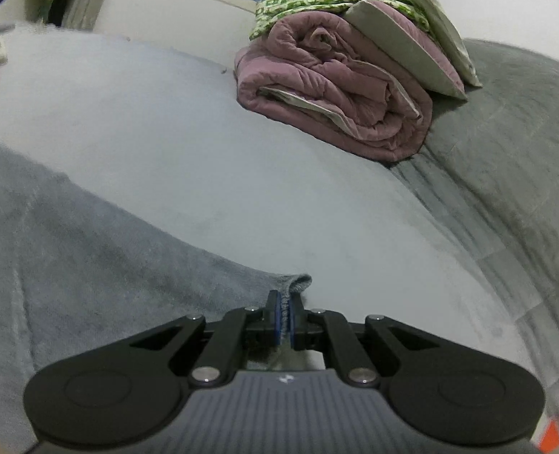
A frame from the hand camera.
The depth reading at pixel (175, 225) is 0.16m.
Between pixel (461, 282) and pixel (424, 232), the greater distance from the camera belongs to pixel (424, 232).
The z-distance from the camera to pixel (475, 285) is 0.31m.
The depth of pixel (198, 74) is 0.62m.
